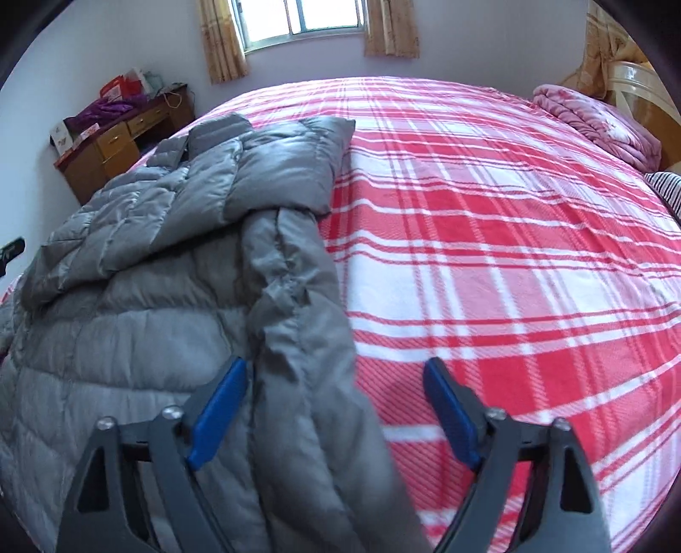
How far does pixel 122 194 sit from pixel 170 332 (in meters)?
0.299

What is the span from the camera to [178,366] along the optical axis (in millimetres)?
120

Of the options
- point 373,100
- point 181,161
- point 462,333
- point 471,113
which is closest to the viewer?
point 462,333

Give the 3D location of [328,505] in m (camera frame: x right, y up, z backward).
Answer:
(-0.002, -0.074, -0.067)

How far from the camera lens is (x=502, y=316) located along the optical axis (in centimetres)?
12.5

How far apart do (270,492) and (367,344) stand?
0.271 ft

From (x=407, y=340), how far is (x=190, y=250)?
0.156 metres

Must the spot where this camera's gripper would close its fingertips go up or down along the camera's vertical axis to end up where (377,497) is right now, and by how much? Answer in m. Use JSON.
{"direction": "down", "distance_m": 0.036}

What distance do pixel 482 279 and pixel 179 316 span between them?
0.619 feet

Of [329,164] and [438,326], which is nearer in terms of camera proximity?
[438,326]

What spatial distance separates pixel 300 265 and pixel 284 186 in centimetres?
5.9

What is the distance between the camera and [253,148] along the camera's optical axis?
0.617ft

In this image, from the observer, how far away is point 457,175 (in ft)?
0.753

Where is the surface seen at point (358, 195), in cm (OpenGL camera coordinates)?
(2.2, 8.1, -21.3)

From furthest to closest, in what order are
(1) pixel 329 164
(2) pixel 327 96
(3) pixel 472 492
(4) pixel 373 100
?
1. (2) pixel 327 96
2. (4) pixel 373 100
3. (1) pixel 329 164
4. (3) pixel 472 492

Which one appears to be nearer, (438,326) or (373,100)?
(438,326)

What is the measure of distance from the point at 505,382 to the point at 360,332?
8.0 cm

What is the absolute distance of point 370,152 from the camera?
0.274 meters

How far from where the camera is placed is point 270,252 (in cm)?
13.1

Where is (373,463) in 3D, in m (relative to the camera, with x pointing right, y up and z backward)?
(0.014, -0.061, -0.077)

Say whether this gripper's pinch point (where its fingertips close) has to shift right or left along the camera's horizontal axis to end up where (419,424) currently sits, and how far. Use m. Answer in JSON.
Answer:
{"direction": "right", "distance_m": 0.036}

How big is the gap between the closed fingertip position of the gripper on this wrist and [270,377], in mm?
40

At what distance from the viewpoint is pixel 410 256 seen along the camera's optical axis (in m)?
0.162

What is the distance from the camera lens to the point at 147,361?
0.393 feet

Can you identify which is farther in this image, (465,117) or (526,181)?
(465,117)

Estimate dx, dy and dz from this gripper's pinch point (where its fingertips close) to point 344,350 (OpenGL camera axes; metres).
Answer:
(0.003, 0.013, 0.029)

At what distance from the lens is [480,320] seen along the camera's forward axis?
126mm
